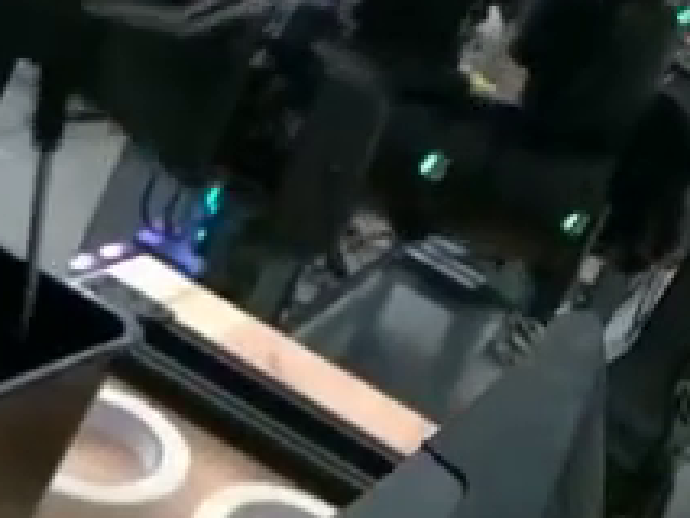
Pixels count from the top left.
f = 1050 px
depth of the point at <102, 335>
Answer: 38.0cm.
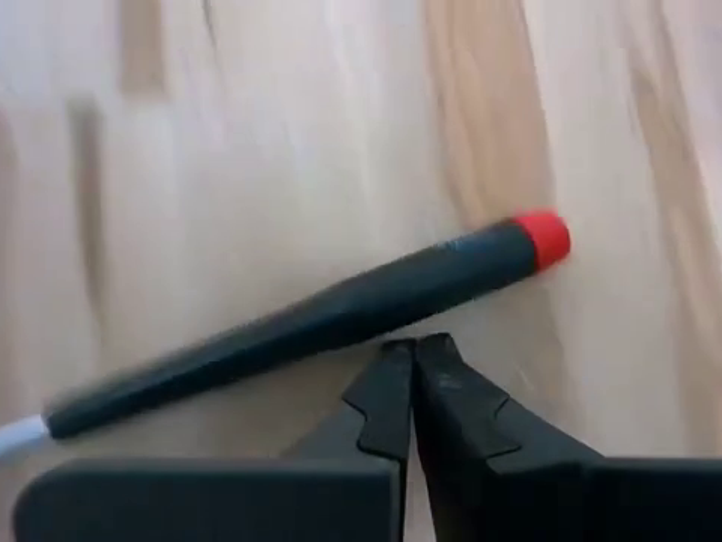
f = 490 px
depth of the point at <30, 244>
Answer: 9.5cm.
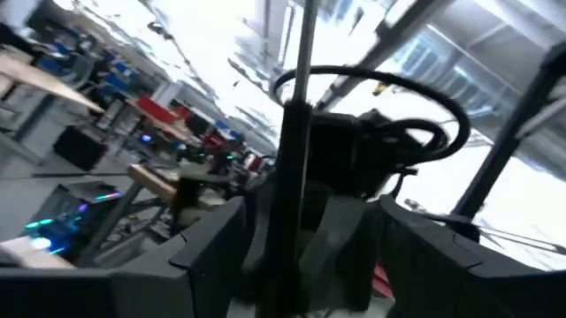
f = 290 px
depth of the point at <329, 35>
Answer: 282.7cm.
